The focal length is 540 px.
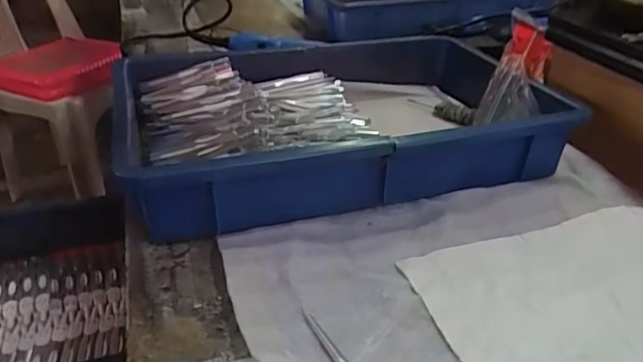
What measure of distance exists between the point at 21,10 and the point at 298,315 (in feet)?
6.414

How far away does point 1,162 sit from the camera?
6.295 feet

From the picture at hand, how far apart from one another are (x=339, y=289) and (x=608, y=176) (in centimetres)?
31.7

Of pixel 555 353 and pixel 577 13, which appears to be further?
pixel 577 13

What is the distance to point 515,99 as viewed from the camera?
53.4 centimetres

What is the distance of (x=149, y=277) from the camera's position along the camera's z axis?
41.6 cm

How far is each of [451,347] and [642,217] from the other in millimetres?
253

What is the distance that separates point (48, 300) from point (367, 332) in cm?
42.1

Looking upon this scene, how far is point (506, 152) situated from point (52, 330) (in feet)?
1.647

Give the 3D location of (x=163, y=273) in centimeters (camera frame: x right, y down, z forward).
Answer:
(-12.2, 7.2, 41.9)

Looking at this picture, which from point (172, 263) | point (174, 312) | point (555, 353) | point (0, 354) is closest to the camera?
point (555, 353)

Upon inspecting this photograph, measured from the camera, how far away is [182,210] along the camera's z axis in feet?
1.397

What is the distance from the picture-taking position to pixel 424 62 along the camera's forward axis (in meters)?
0.712

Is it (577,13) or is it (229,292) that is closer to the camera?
(229,292)

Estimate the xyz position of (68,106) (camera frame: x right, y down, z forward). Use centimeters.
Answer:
(-66.2, -19.3, 145.0)

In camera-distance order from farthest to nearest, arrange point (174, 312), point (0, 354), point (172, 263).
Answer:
point (0, 354) → point (172, 263) → point (174, 312)

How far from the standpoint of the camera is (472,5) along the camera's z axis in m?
0.954

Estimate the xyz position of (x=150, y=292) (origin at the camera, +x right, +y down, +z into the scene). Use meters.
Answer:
(-0.126, 0.083, 0.400)

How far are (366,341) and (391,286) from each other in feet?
0.179

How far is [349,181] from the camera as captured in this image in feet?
1.504

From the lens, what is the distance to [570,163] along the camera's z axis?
0.551 metres

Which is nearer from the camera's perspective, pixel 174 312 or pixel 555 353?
pixel 555 353

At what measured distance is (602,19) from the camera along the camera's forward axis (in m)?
0.630
